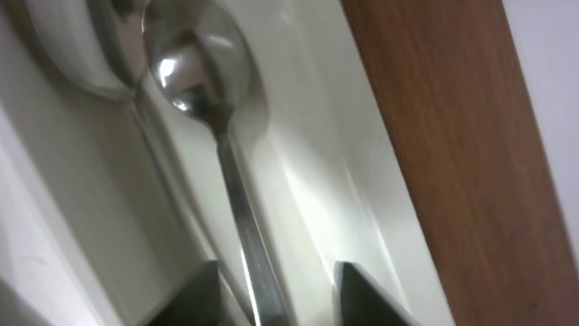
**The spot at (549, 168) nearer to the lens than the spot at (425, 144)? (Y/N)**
N

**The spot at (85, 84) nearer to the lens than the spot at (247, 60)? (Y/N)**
Y

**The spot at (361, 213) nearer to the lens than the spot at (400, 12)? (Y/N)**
Y

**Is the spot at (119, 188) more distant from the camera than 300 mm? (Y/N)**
N

